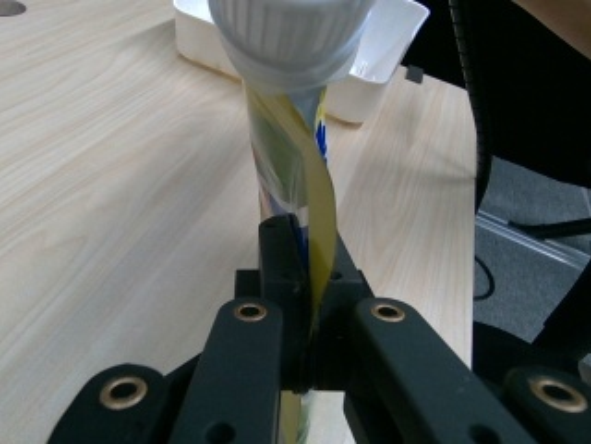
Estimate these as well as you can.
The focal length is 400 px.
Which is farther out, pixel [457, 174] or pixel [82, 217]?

Pixel [457, 174].

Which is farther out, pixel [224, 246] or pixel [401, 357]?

Pixel [224, 246].

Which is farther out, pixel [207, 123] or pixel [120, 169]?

Pixel [207, 123].

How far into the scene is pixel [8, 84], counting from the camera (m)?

~0.309 meters.

